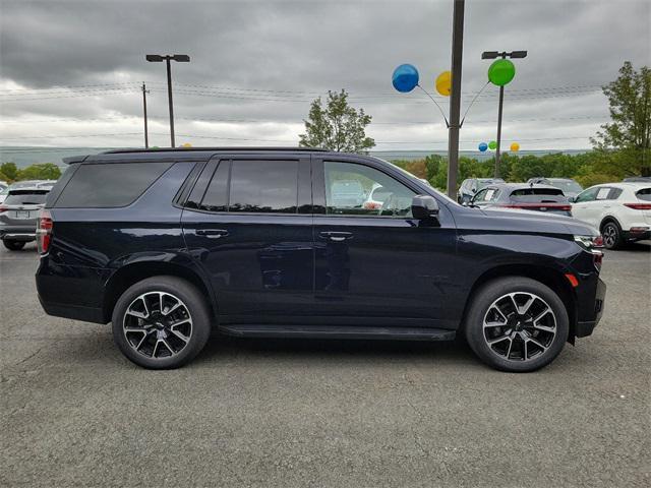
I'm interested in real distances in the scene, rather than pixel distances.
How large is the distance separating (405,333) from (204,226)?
1.91m

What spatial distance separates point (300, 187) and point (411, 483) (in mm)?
2468

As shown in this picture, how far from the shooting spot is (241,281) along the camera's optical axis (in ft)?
13.3

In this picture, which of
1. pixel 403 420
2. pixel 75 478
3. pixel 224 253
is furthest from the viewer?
pixel 224 253

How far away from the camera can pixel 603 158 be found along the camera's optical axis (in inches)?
1271

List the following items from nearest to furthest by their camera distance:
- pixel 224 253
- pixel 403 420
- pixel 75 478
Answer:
pixel 75 478 → pixel 403 420 → pixel 224 253

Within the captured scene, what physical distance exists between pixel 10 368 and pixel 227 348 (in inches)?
72.1

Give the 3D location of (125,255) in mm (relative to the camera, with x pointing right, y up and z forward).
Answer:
(-1695, -99, 4051)

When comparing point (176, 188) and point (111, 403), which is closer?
point (111, 403)

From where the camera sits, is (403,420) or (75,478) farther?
(403,420)

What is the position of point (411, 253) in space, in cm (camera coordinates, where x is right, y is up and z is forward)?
(71, -8, 397)

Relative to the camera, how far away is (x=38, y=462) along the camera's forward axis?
269cm

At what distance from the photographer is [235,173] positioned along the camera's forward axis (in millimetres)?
4199

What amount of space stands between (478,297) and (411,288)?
57 cm

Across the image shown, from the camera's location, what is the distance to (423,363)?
4207mm

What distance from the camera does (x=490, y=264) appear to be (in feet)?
13.0

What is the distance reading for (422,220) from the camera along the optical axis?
3982mm

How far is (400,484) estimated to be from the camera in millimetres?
2490

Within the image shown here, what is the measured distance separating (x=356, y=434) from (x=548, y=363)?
196 cm

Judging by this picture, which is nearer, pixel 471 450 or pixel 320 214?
pixel 471 450

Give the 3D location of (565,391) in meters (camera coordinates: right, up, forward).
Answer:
(1.81, -1.12, 3.61)

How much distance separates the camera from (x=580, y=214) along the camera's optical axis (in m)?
12.3

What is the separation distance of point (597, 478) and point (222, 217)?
3.15 meters
